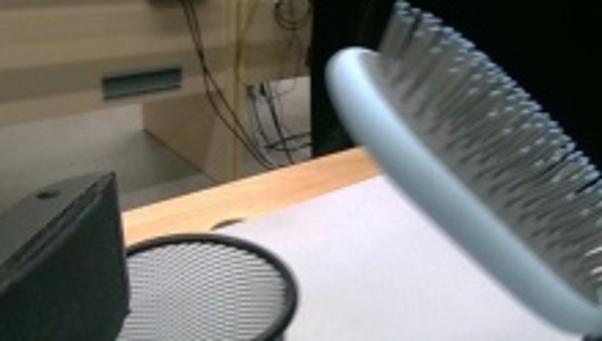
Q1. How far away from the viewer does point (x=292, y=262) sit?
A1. Point (x=292, y=262) sits about 446 millimeters away.

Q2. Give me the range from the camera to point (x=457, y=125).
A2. Looks like 171 millimeters.

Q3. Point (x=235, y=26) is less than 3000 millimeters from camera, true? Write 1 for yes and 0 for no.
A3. 1

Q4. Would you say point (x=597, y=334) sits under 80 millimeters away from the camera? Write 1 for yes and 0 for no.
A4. 0

